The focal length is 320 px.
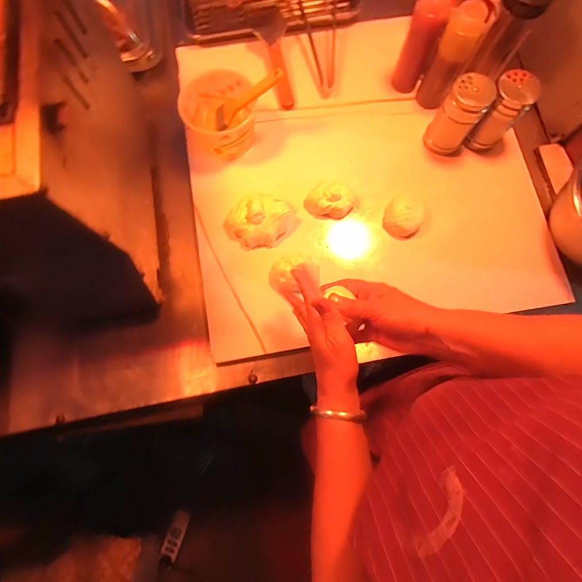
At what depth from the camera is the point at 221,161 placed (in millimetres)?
558

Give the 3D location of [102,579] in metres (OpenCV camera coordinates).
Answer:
(-0.478, 0.731, 0.824)

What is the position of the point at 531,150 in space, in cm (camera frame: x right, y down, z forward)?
(41.9, -24.5, 56.7)

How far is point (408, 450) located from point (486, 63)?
574mm

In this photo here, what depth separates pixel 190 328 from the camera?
51.7cm

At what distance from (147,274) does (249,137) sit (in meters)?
0.29

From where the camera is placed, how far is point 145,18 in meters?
0.58

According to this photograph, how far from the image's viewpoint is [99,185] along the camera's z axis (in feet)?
1.21

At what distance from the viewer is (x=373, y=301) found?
349 millimetres

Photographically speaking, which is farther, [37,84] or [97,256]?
[97,256]

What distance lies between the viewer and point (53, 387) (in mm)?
489

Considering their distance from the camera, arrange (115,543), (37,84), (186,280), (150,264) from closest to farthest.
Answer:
(37,84), (150,264), (186,280), (115,543)

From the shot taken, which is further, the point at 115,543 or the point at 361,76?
the point at 115,543

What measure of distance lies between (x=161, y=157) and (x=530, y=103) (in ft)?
1.95

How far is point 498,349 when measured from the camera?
304 millimetres

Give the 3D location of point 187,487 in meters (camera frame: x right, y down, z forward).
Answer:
(-0.351, 0.665, 1.099)

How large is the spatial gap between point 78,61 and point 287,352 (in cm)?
43.7

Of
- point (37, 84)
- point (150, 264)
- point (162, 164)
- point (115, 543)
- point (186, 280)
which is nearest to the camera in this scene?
point (37, 84)

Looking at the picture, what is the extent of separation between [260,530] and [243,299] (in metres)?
1.00

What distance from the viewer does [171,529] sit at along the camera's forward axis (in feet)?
3.40

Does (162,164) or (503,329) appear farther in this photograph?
(162,164)

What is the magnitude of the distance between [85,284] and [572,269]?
30.35 inches

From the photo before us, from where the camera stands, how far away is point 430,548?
19.8 centimetres
